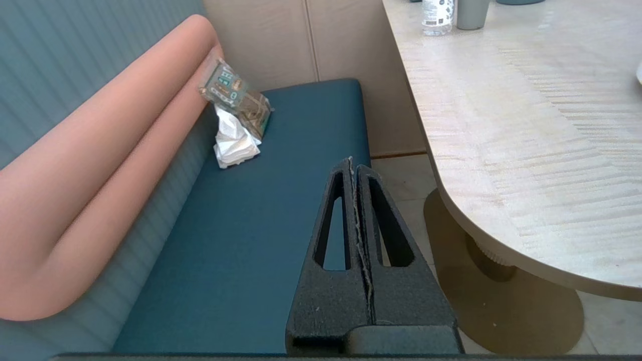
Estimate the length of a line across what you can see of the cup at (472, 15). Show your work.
Real size ≈ 6.3 cm
Edges: (457, 15), (486, 15)
Size in pixels = 486 - 457 = 29 px
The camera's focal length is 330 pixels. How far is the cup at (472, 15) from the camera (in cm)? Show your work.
Distance = focal length * real size / size in pixels = 330 * 6.3 / 29 = 71.7 cm
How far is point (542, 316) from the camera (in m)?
0.95
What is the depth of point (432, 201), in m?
1.36
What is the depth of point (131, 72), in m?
0.75
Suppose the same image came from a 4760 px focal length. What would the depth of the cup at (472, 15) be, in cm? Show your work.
Distance = focal length * real size / size in pixels = 4760 * 6.3 / 29 = 1034.1 cm
